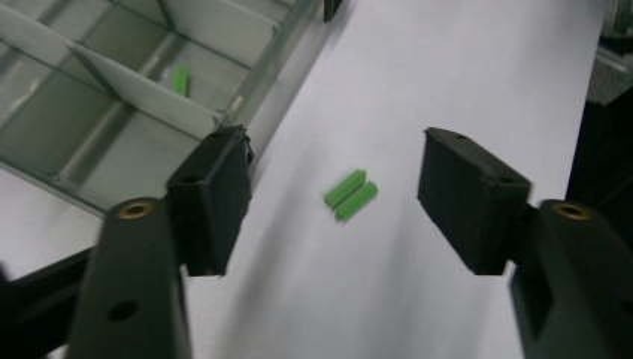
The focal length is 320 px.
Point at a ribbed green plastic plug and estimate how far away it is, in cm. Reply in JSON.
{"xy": [353, 183], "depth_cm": 16.0}
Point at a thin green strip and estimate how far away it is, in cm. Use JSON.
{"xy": [181, 72], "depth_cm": 16.5}
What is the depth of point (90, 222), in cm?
14.4
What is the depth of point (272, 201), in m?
0.157
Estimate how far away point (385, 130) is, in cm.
17.7
